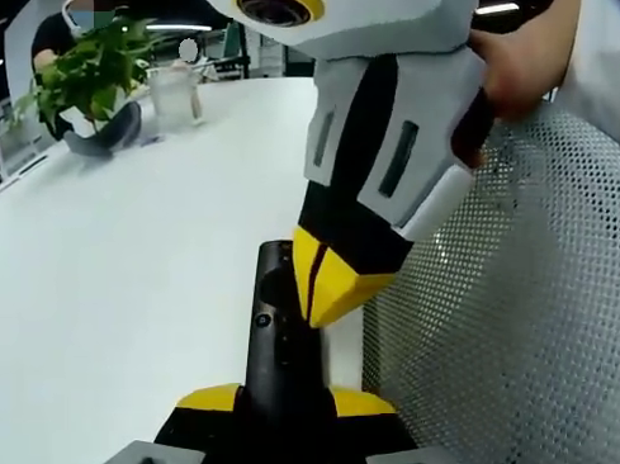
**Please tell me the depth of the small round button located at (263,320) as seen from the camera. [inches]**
approx. 5.2 inches

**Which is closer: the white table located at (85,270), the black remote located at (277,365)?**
the black remote

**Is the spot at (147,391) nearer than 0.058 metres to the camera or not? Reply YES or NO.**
NO

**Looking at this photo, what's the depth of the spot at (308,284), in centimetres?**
approx. 11.7 centimetres

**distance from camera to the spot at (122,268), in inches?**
approx. 7.0 inches

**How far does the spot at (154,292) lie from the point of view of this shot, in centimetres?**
approx. 16.3 centimetres

